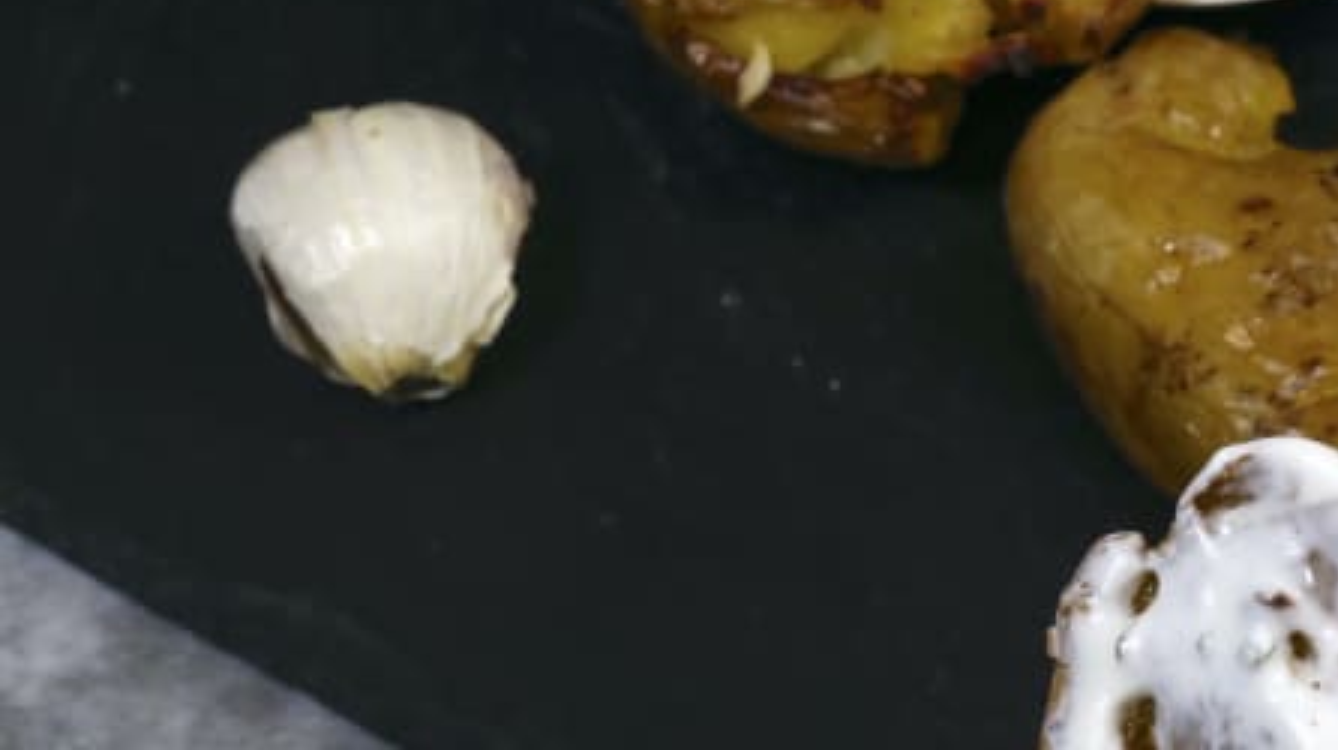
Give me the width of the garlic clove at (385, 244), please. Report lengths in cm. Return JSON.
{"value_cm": 2.8}
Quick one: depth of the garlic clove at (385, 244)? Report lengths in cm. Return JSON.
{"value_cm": 59.2}
